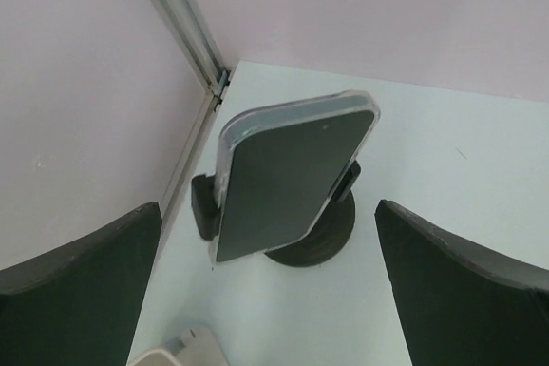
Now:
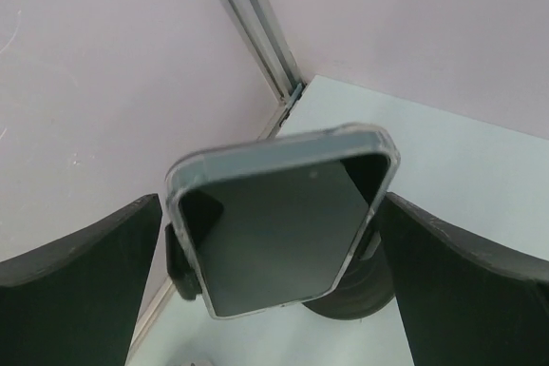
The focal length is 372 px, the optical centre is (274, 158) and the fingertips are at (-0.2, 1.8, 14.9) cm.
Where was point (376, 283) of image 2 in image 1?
[334, 231]
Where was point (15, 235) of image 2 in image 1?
out of view
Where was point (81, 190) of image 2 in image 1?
[49, 192]
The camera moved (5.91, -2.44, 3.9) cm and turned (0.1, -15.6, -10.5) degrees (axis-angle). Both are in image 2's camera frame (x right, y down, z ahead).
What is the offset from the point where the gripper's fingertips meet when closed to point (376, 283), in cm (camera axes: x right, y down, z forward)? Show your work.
Same point in image 1: (334, 231)
Lens distortion: small
Without the rotation = (334, 231) rotated by (-0.1, 15.6, 10.5) degrees = (429, 258)
Shift in x = 429 - 376 = 53 px
Pixels from centre = 429 - 274 = 155 px
Depth = (focal length * move right - pixels from centre * move ahead) / shift = (372 * 5.91 - 155 * 3.9) / 53 = (2198.52 - 604.5) / 53 = 1594.02 / 53 = 30.1 cm
Right of the camera ~ 8.3 cm
Down from the camera ~ 10.3 cm
Offset = (right, down, depth) - fingertips = (8.3, 10.3, 30.1) - (-0.2, 1.8, 14.9) = (8.5, 8.5, 15.2) cm
Between the fingers? no
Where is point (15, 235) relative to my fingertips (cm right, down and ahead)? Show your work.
Same point in image 1: out of view, so can't triangulate
Depth by eye ~ 27.8 cm
Right of the camera ~ -19.6 cm
Down from the camera ~ 5.8 cm
Offset = (right, down, depth) - fingertips = (-19.6, 5.8, 27.8) - (-0.2, 1.8, 14.9) = (-19.4, 4.0, 12.9) cm
Between the fingers? no
